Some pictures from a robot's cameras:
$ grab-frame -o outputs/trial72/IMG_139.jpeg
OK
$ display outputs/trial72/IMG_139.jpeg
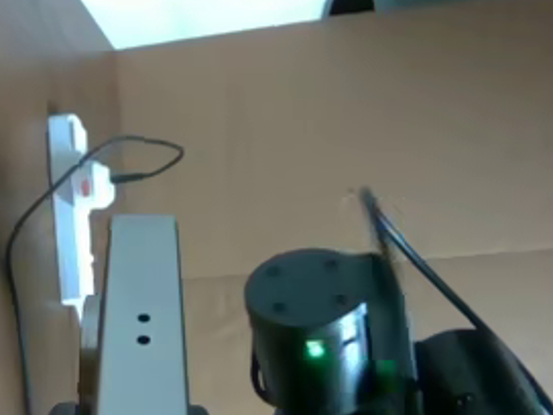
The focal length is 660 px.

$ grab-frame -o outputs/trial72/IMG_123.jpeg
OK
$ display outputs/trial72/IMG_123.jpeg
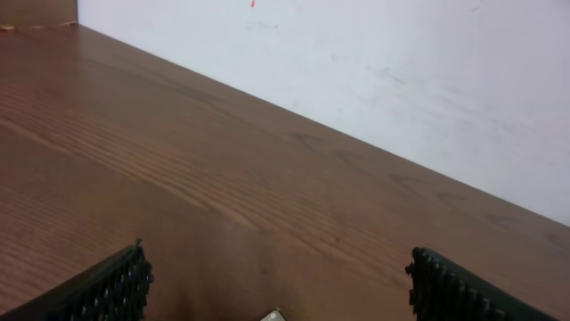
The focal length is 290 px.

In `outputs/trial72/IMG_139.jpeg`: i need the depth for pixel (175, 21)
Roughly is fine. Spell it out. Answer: one hundred four centimetres
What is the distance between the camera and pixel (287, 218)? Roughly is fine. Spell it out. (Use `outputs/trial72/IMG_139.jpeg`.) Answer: one hundred eleven centimetres
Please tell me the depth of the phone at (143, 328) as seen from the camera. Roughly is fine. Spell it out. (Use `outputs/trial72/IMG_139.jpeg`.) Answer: nine centimetres
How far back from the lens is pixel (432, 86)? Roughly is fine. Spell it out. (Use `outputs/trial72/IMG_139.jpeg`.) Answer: one hundred twelve centimetres
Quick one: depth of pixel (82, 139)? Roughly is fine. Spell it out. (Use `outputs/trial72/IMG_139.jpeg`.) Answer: seventy-one centimetres
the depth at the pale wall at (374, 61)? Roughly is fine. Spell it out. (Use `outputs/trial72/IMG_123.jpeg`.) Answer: fifty-four centimetres
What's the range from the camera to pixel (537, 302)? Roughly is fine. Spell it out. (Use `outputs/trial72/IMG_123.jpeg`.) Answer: thirty-eight centimetres
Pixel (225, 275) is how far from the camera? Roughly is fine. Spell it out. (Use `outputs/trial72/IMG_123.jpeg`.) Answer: twenty-six centimetres
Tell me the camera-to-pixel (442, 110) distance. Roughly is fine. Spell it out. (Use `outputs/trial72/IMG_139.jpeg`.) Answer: one hundred twelve centimetres
